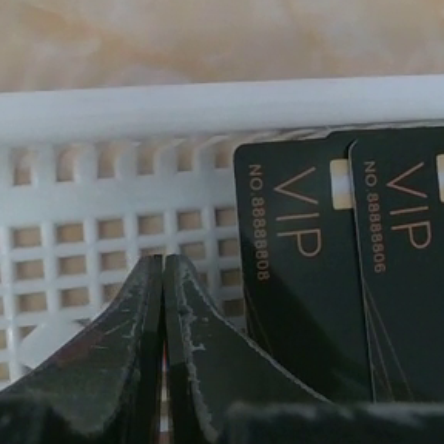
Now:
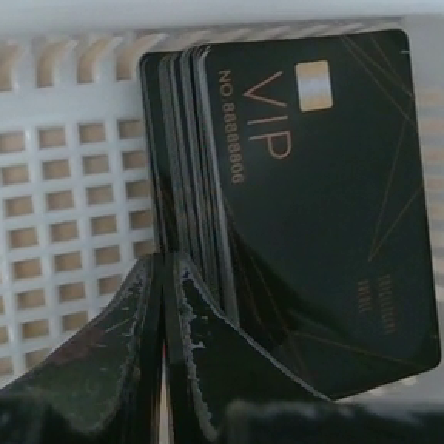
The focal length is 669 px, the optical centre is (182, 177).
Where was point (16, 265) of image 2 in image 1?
hidden
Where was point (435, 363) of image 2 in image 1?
out of view
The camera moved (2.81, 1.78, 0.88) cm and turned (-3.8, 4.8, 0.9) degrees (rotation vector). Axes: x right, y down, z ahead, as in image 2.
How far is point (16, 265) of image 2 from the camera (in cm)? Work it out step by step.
Same point in image 1: hidden, so can't triangulate
Estimated depth ≈ 15.4 cm
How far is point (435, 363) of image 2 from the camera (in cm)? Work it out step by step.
Same point in image 1: out of view, so can't triangulate
Estimated depth ≈ 16.6 cm
